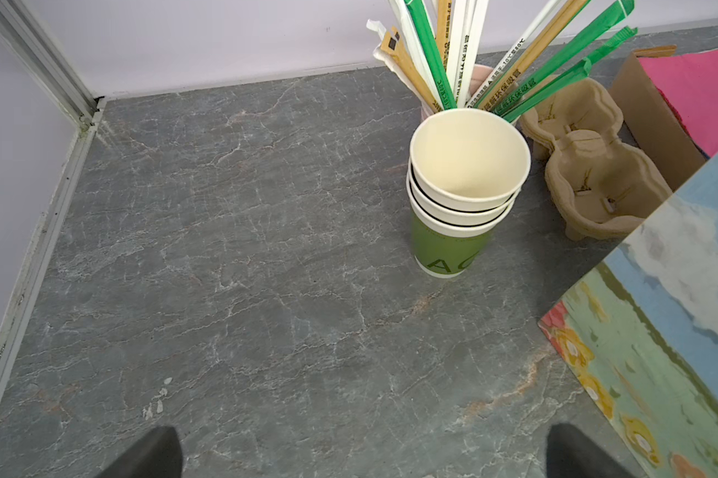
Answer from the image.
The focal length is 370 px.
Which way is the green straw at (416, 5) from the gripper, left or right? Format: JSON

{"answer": "right"}

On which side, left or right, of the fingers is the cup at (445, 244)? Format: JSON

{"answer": "right"}

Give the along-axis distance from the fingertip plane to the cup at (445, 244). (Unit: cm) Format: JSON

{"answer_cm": 22.0}

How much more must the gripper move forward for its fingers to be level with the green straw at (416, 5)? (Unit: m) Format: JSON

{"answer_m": 0.227}

